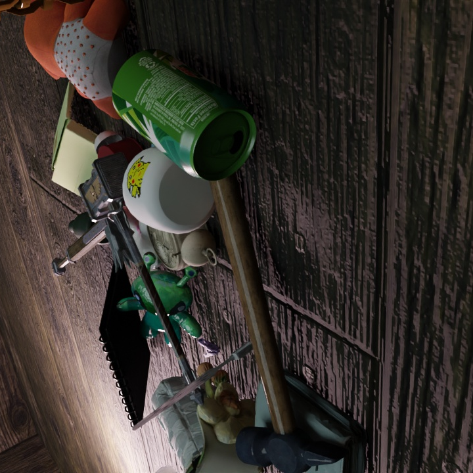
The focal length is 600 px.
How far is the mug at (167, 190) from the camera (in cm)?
66.1
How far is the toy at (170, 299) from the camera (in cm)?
85.9
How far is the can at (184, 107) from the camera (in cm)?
59.3
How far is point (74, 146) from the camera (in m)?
0.931
